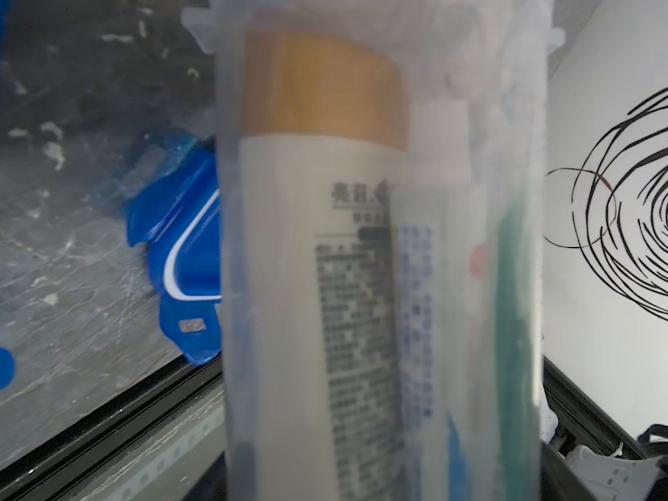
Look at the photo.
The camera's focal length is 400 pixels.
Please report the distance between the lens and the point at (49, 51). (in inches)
The camera is 3.3 inches from the point at (49, 51).
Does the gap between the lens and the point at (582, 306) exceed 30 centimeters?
Yes.
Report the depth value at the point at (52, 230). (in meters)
0.115 meters.
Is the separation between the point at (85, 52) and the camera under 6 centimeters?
No.
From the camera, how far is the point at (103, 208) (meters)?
Its depth is about 0.122 meters.
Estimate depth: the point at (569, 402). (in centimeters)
It's about 52.3 centimeters away.
